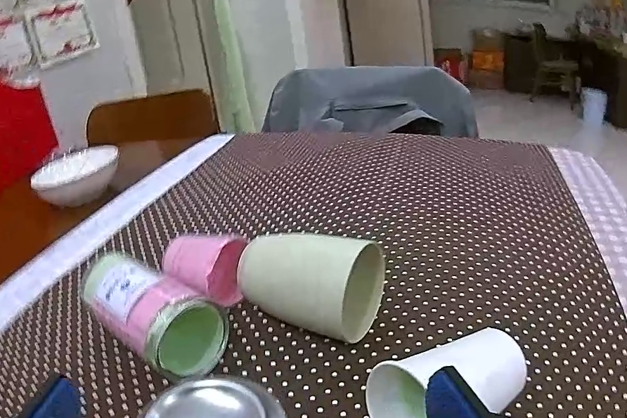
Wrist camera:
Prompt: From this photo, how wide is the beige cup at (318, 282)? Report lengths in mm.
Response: 71 mm

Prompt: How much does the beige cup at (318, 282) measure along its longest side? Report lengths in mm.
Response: 121 mm

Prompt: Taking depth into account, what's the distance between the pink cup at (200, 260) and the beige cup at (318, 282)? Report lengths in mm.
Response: 120 mm

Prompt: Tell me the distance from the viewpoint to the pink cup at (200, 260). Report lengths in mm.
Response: 381 mm

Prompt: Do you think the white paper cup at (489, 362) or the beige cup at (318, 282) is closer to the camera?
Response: the white paper cup

